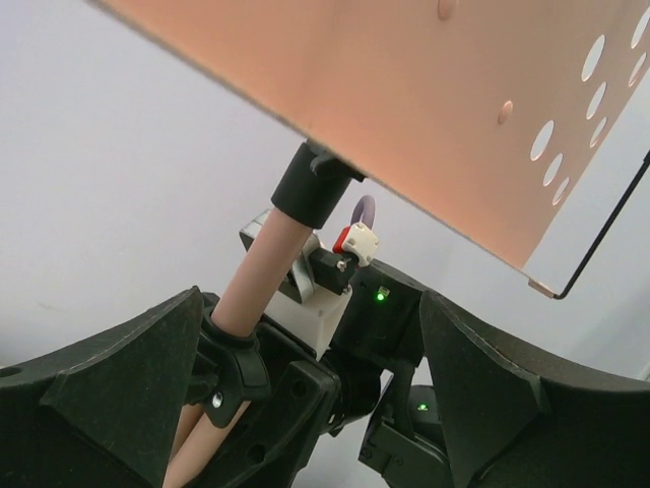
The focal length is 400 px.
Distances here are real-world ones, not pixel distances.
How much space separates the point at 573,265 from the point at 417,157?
491 millimetres

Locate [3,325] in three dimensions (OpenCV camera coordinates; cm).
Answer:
(-43.4, 10.3, 52.6)

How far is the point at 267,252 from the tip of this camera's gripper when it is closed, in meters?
0.043

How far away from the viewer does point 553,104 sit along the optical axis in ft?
0.709

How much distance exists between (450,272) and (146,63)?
46.2 centimetres

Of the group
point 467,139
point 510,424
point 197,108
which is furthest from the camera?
point 197,108

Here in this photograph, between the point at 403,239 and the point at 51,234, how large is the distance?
457 mm

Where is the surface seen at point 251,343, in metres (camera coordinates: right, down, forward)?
(-0.037, 0.045, 0.190)

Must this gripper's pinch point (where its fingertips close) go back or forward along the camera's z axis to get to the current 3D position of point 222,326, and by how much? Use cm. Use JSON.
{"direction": "forward", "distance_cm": 3.7}

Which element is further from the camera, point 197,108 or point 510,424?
point 197,108

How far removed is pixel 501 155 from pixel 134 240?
46.5 cm

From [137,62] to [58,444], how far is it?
0.505 meters

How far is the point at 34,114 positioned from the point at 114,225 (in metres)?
0.159

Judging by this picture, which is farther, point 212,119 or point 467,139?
point 212,119

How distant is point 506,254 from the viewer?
0.251 meters

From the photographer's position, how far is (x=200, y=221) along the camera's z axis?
51.2 cm

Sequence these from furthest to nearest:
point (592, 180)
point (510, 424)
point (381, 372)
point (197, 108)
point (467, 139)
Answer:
point (592, 180), point (197, 108), point (381, 372), point (467, 139), point (510, 424)

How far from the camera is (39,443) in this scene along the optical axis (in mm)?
66

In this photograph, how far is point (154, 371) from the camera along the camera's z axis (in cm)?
10.8

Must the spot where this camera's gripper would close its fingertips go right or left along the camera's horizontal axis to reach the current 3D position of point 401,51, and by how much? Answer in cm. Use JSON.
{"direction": "right", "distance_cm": 2.9}

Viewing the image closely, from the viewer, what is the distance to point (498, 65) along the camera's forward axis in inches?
6.46

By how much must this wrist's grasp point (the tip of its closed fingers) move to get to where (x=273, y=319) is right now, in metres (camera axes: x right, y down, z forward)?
(-0.024, 0.020, 0.073)

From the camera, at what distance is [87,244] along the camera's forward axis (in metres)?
0.512

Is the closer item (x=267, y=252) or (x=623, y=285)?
(x=267, y=252)

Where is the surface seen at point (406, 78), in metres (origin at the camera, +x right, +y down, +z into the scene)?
(0.025, -0.055, 0.128)

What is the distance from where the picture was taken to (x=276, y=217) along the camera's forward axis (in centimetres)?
18.1

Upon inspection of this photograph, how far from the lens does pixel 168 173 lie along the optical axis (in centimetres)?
49.7
